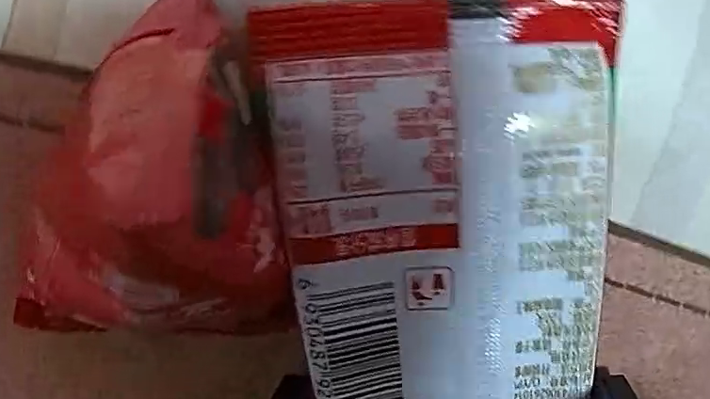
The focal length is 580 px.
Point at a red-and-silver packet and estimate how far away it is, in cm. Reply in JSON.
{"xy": [439, 133], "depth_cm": 8.5}
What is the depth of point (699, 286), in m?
0.144
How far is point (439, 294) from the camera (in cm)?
9.4
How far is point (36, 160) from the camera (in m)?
0.117
